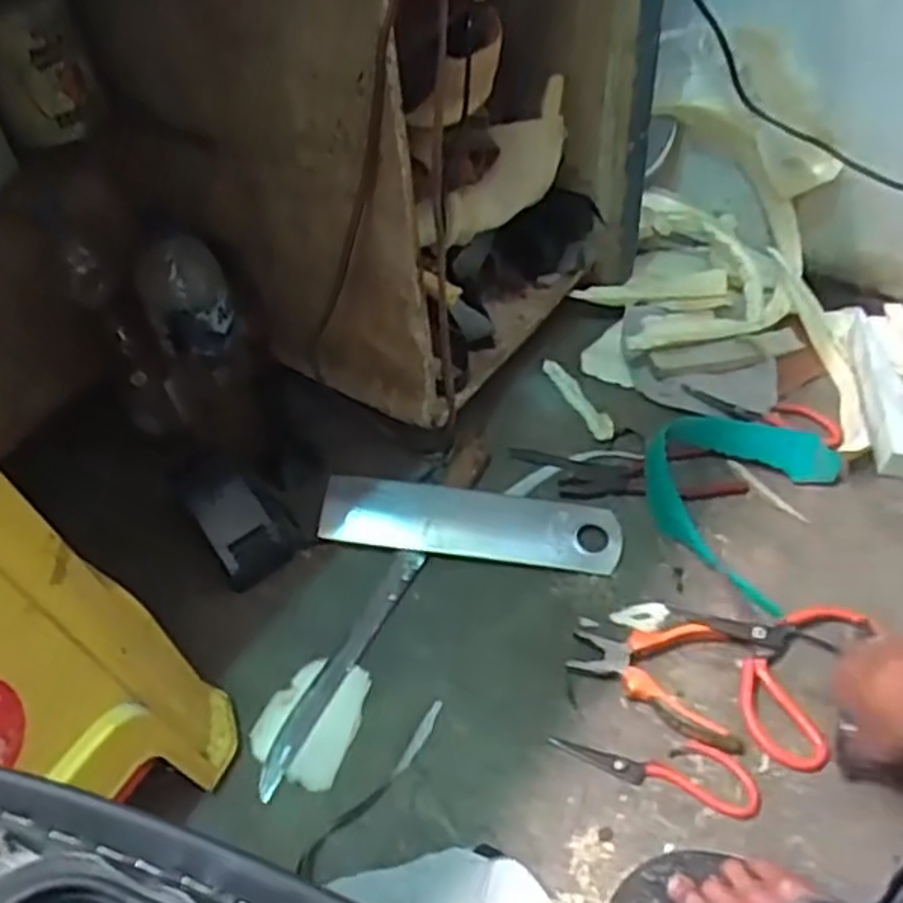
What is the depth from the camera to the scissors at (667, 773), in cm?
71.7
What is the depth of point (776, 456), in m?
0.855
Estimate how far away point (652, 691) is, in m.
0.749
